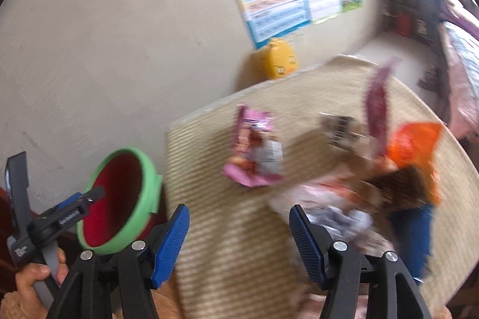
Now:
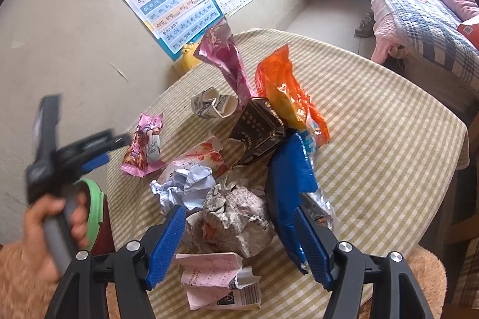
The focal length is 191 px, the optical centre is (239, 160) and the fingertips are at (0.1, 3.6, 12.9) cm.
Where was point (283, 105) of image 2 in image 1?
[429, 179]
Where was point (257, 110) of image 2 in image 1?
[412, 175]
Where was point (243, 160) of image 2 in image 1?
[380, 209]
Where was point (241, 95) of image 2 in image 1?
[380, 142]
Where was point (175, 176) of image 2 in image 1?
[327, 214]
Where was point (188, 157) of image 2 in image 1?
[320, 186]
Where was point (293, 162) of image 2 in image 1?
[427, 230]
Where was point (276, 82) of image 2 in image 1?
[428, 155]
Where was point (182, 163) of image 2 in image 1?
[316, 192]
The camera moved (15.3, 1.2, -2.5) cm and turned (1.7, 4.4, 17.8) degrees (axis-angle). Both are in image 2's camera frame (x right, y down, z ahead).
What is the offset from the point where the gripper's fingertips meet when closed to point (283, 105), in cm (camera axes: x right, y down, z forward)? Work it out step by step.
Match in image 1: (429, 179)
Lens distortion: too large to triangulate
Estimated depth ≈ 16.7 cm
Right of the camera ≈ 4.1 cm
Down from the camera ≈ -5.1 cm
Offset = (right, down, depth) - fingertips = (4.1, -5.1, 16.7) - (0.1, 3.6, 12.9) = (4.0, -8.7, 3.8) cm
Between the fingers? no
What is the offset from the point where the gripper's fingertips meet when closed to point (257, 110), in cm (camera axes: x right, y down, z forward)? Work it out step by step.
Match in image 1: (412, 175)
Lens distortion: too large to triangulate
Estimated depth ≈ 17.6 cm
Right of the camera = (x - centre x) * depth / focal length = (257 - 239) * 17.6 / 191 = 1.7 cm
Down from the camera = (y - centre y) * depth / focal length = (110 - 160) * 17.6 / 191 = -4.6 cm
Offset = (right, down, depth) - fingertips = (1.7, -4.6, 17.6) - (0.1, 3.6, 12.9) = (1.6, -8.2, 4.7) cm
Between the fingers? no
